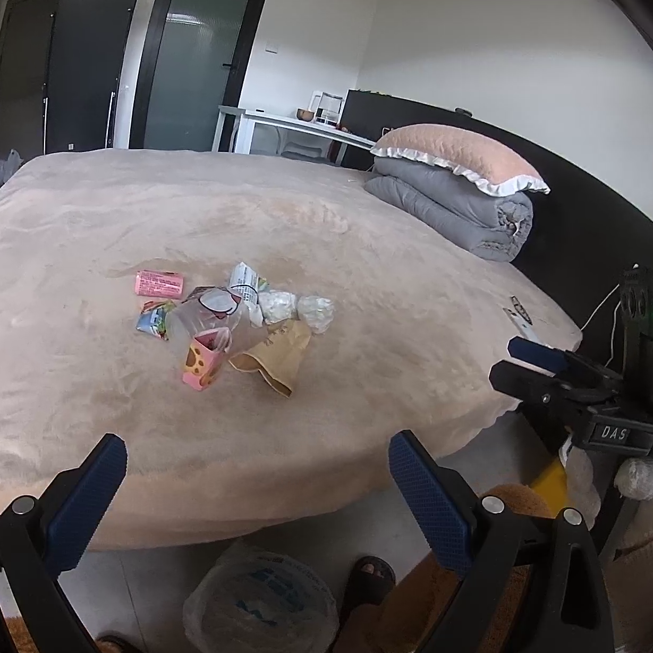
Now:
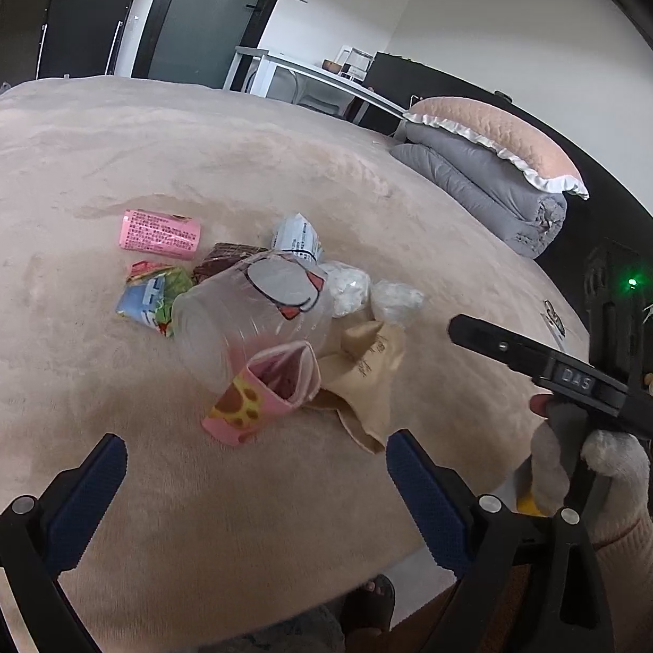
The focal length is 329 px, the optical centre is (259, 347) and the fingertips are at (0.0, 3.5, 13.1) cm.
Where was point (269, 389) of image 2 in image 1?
[205, 347]
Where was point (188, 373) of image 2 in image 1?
[175, 355]
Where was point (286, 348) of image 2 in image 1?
[215, 330]
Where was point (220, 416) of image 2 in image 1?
[188, 370]
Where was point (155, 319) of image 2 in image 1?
[158, 330]
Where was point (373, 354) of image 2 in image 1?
[275, 334]
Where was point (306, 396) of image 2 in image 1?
[223, 349]
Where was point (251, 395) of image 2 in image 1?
[198, 351]
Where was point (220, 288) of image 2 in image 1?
[186, 307]
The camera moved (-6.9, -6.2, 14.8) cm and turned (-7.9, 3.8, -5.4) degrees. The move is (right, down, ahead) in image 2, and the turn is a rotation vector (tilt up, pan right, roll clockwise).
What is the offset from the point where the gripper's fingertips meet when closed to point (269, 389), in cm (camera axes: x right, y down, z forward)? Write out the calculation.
Same point in image 1: (205, 347)
Lens distortion: small
With the camera's turn undone = (205, 347) rotated by (7.9, -3.8, 5.4) degrees = (184, 295)
Parallax in y = 295 - 389 = -94 px
Pixels from centre = 295 - 347 = -52 px
Depth = (focal length · move down - pixels from centre · move ahead) / parallax = (329 · (-6.2) - (-52) · 14.8) / (-94) = (-2039.8 - (-769.6)) / (-94) = -1270.2 / (-94) = 13.5 cm
Right of the camera = (x - centre x) · depth / focal length = (269 - 259) · 13.5 / 329 = 0.4 cm
Down from the camera = (y - centre y) · depth / focal length = (389 - 347) · 13.5 / 329 = 1.7 cm
From the fingertips = (right, down, depth) - fingertips = (0.4, 1.7, 13.5) - (0.0, 3.5, 13.1) = (0.4, -1.8, 0.4) cm
Between the fingers? maybe
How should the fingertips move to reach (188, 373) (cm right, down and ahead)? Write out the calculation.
Same point in image 1: (175, 355)
Lens distortion: small
With the camera's turn undone = (175, 355) rotated by (7.9, -3.8, 5.4) degrees = (152, 300)
Parallax in y = 300 - 373 = -73 px
Pixels from centre = 300 - 347 = -47 px
Depth = (focal length · move down - pixels from centre · move ahead) / parallax = (329 · (-6.2) - (-47) · 14.8) / (-73) = (-2039.8 - (-695.6)) / (-73) = -1344.2 / (-73) = 18.4 cm
Right of the camera = (x - centre x) · depth / focal length = (188 - 259) · 18.4 / 329 = -4.0 cm
Down from the camera = (y - centre y) · depth / focal length = (373 - 347) · 18.4 / 329 = 1.5 cm
From the fingertips = (right, down, depth) - fingertips = (-4.0, 1.5, 18.4) - (0.0, 3.5, 13.1) = (-4.0, -2.0, 5.3) cm
Between the fingers? no
